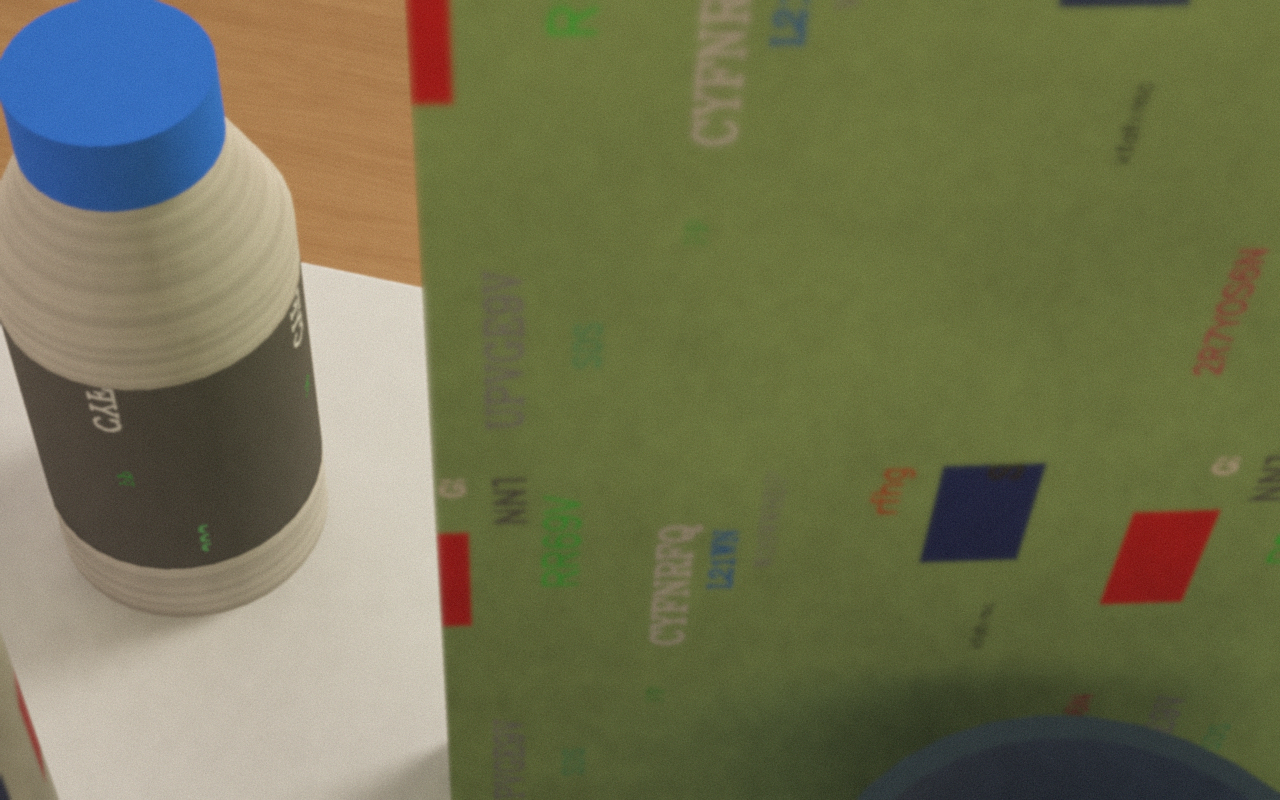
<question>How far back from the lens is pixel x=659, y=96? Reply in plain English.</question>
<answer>The depth at pixel x=659, y=96 is 0.185 m.</answer>
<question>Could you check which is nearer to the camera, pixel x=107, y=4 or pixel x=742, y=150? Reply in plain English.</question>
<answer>Between pixel x=107, y=4 and pixel x=742, y=150, the lens is nearest to pixel x=742, y=150.</answer>
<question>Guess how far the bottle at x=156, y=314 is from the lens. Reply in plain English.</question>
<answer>The distance from the camera to the bottle at x=156, y=314 is 0.319 m.</answer>
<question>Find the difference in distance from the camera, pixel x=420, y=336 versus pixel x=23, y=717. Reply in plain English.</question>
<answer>Taking pixel x=23, y=717 as the reference, pixel x=420, y=336 is farther away by 0.152 m.</answer>
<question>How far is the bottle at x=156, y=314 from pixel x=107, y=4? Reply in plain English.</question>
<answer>The Euclidean distance from the bottle at x=156, y=314 to pixel x=107, y=4 measures 0.045 m.</answer>
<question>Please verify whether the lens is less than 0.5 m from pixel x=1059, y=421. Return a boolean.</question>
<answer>True</answer>
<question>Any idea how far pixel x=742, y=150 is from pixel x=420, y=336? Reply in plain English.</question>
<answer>Pixel x=742, y=150 and pixel x=420, y=336 are 0.233 m apart.</answer>
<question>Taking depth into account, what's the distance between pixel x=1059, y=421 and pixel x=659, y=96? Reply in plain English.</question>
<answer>The distance from pixel x=1059, y=421 to pixel x=659, y=96 is 0.063 m.</answer>
